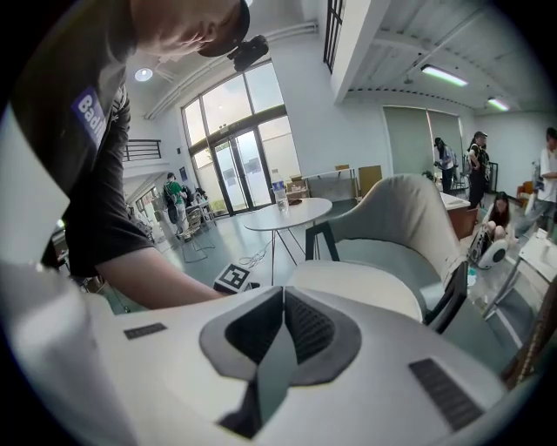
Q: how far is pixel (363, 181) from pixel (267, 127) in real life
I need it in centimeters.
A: approx. 287 centimeters
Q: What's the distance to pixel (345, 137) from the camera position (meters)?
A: approx. 2.63 meters
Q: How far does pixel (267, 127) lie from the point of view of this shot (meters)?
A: approx. 3.10 meters
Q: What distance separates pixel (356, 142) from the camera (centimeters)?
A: approx. 263 centimeters
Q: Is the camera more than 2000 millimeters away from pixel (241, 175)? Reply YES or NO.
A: YES
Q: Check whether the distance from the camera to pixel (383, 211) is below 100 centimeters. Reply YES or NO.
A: YES
